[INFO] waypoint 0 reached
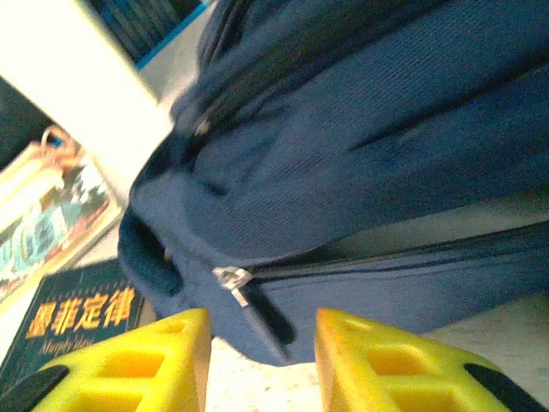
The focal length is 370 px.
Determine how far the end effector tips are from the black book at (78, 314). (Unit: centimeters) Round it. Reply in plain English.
The black book at (78, 314) is 25 centimetres away.
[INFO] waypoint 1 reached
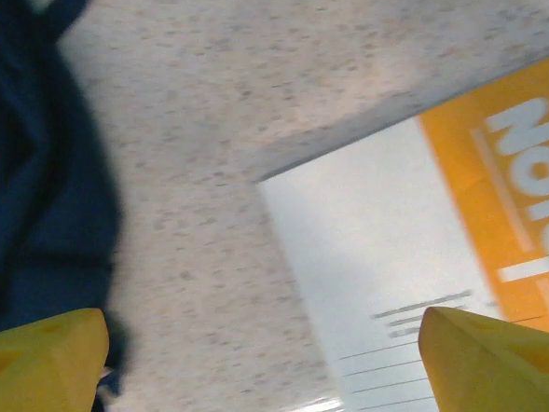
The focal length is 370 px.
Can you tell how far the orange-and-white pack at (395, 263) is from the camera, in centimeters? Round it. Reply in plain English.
It's 16 centimetres away.
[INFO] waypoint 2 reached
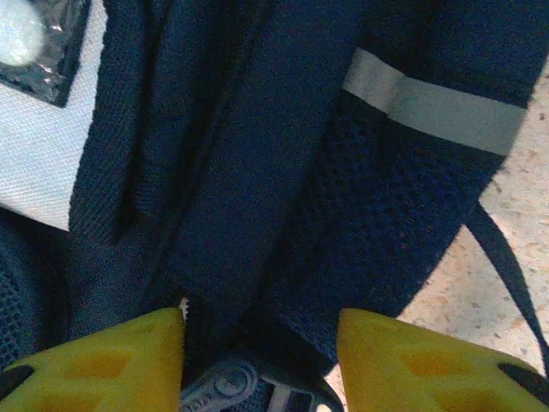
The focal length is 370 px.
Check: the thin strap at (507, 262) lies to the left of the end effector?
no
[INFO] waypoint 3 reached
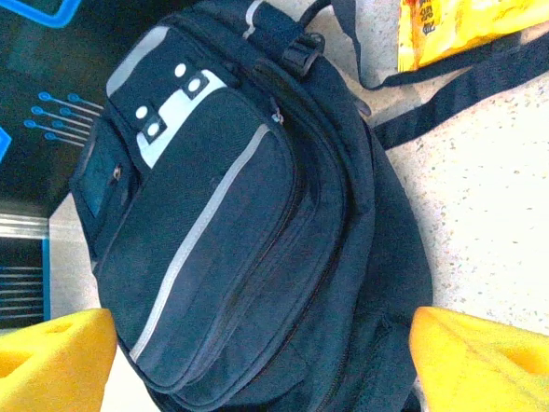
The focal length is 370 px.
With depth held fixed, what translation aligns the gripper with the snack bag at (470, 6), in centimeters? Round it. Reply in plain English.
Move the gripper 14 centimetres to the right and 8 centimetres up.
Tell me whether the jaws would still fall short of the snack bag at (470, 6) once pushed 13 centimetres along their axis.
yes
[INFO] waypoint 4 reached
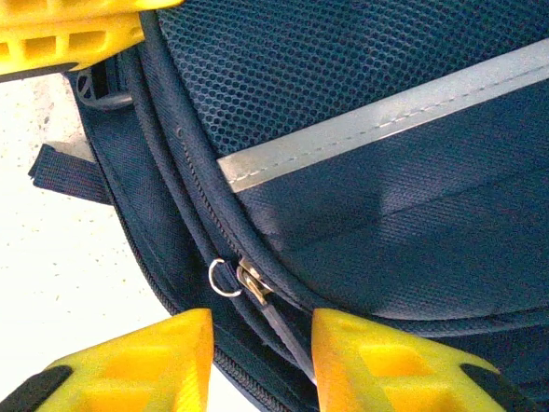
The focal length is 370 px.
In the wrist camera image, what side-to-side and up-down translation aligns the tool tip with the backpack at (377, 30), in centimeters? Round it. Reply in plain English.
Slide 3 centimetres to the right and 7 centimetres up.
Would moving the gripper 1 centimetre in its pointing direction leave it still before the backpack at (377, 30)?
yes
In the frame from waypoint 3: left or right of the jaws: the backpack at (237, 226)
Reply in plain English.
Looks like left.
